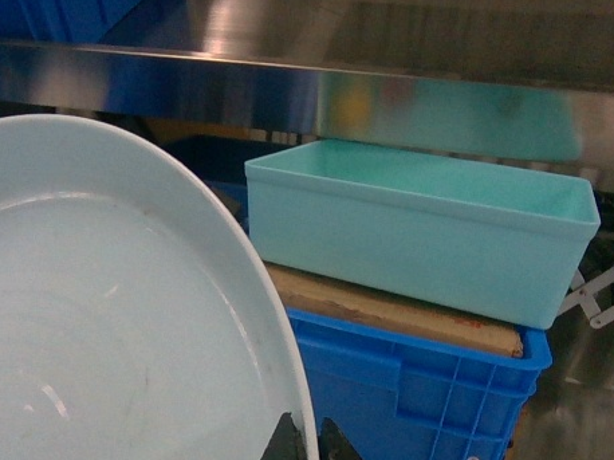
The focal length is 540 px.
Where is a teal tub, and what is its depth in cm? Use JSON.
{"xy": [485, 239], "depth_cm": 45.8}
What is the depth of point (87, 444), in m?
0.125
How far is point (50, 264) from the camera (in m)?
0.140
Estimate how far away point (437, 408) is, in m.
0.455
